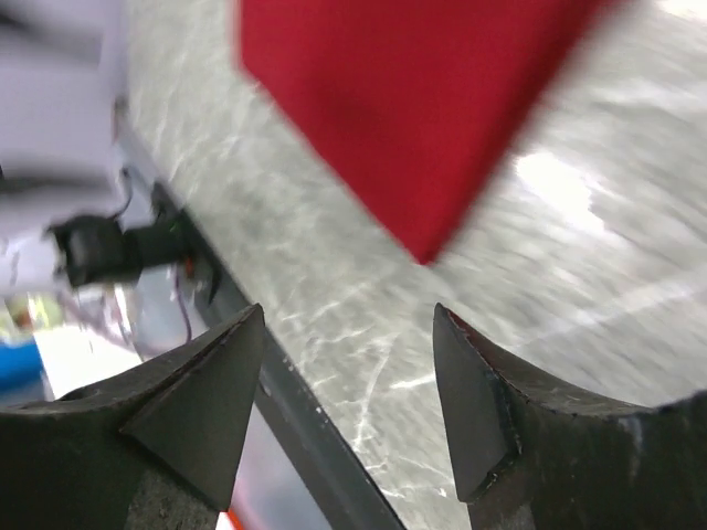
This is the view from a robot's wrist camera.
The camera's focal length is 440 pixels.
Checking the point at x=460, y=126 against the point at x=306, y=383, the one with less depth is the point at x=460, y=126.
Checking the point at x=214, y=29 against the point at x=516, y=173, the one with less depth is the point at x=516, y=173.
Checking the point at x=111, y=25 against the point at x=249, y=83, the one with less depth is the point at x=249, y=83.
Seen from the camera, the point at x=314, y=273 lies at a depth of 37.7 cm.
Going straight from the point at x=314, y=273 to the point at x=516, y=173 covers 20.6 cm.
